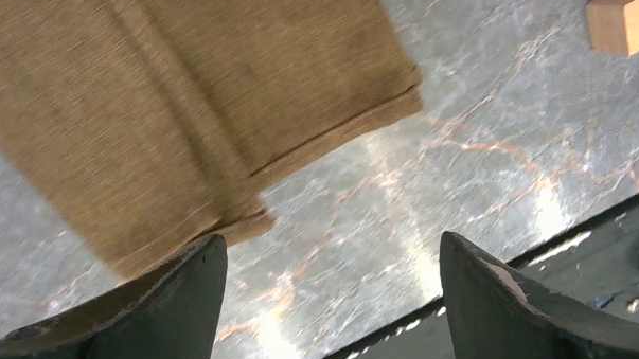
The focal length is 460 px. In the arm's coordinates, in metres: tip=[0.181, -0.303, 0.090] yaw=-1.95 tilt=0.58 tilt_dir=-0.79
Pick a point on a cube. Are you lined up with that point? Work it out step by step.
Cube: at (628, 18)
Going straight down, the gripper lands at: (292, 174)
Offset right in the image ≈ 0.158 m
Offset up in the image ≈ 0.068 m
Image right, in the arm's axes = (cos(yaw), sin(yaw)) = (cos(-1.95), sin(-1.95)) = (-0.370, -0.929)
Image up, in the arm's axes = (-sin(yaw), cos(yaw)) = (0.929, -0.370)
Move = offset right × image right + offset up × image up = 0.158 × (-0.370, -0.929) + 0.068 × (0.929, -0.370) = (0.005, -0.172) m
New position = tip + move = (0.181, -0.303) + (0.005, -0.172) = (0.186, -0.475) m
Distance to move = √(0.005² + (-0.172)²) = 0.172 m
Lined up (within 0.02 m)? 0.172 ≥ 0.02, so no
